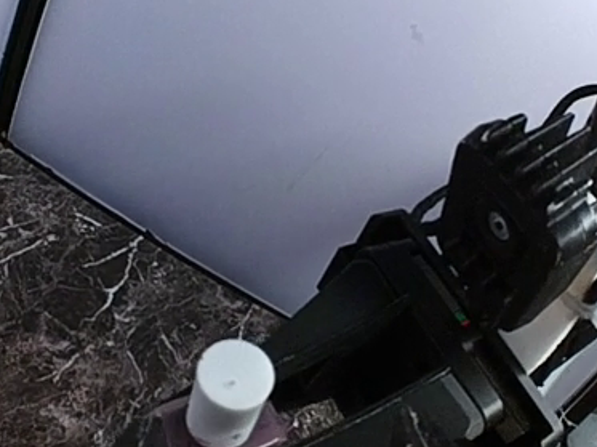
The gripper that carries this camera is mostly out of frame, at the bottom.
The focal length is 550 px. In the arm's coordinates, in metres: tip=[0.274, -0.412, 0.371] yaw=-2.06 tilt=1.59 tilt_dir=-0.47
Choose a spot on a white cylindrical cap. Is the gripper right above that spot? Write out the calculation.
White cylindrical cap: pixel (234, 386)
Going straight down, the gripper lands: below the image
Error right in the image ≈ -0.010 m
Error up in the image ≈ 0.012 m
Image right, in the arm's axes = (cos(yaw), sin(yaw)) = (cos(-2.06), sin(-2.06)) = (-0.470, -0.883)
Image up, in the arm's axes = (-sin(yaw), cos(yaw)) = (0.883, -0.470)
Move = error right * image right + error up * image up = -0.010 * (-0.470, -0.883) + 0.012 * (0.883, -0.470) = (0.015, 0.003) m
Target = tip + move = (0.274, -0.412) + (0.015, 0.003) = (0.289, -0.409) m
Distance to move = sqrt(0.015^2 + 0.003^2) = 0.015 m
Lined up (within 0.02 m)? 0.015 < 0.02, so yes
